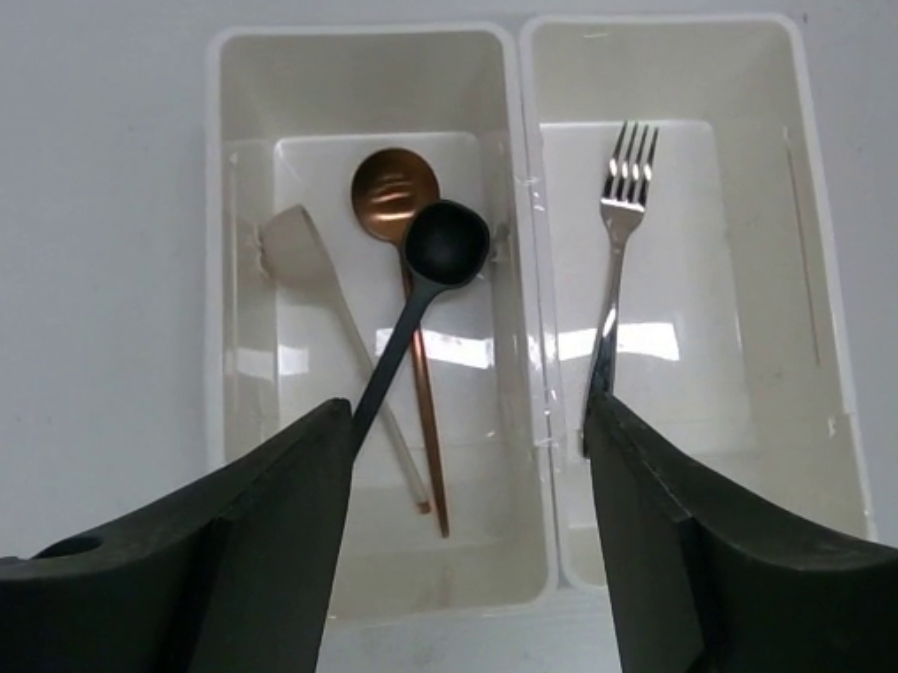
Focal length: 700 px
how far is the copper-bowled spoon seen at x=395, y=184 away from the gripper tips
25.3 cm
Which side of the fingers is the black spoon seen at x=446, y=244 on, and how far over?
Left: 2.0 cm
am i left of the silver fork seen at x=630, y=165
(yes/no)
Yes
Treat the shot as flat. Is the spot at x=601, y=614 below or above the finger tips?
Below
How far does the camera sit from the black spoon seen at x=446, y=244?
37.3 cm
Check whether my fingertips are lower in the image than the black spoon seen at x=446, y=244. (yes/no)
Yes
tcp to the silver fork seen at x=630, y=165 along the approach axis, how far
26.0 cm
